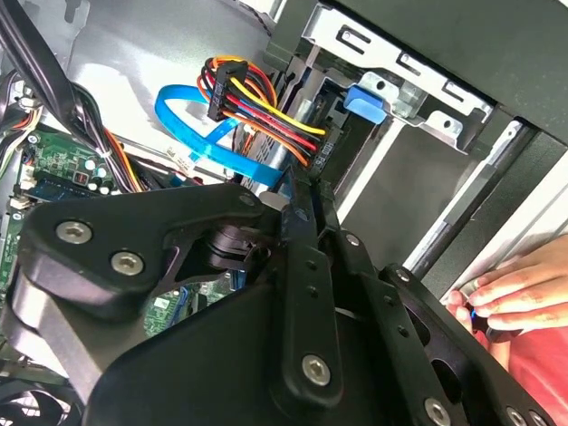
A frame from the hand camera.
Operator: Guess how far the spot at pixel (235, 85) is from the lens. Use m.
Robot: around 0.148 m
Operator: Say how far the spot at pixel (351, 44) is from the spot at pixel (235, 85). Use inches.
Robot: around 2.0 in
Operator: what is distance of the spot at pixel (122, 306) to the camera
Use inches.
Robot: around 2.7 in
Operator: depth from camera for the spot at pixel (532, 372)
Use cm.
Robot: around 54.7 cm
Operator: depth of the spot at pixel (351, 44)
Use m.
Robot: around 0.125 m
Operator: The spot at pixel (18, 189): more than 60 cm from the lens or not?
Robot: nope
